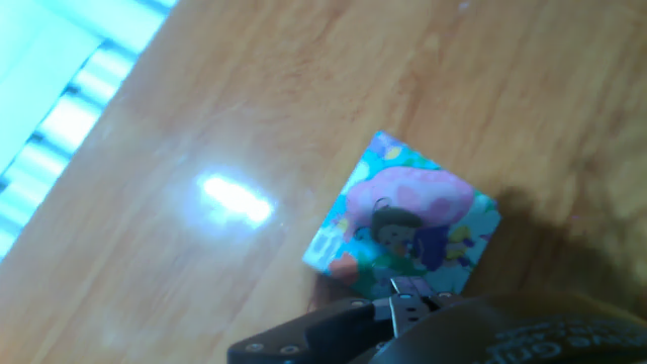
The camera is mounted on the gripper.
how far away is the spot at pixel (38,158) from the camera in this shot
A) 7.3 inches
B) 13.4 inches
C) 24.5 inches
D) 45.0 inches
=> B
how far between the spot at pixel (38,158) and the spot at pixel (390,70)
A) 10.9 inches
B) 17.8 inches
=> A
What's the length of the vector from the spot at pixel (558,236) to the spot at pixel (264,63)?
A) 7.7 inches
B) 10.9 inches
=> B
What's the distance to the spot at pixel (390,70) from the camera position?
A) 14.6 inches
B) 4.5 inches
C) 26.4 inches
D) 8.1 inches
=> A
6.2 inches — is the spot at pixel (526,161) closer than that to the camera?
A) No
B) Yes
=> A
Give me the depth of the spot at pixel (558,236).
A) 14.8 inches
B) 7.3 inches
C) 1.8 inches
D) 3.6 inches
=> A
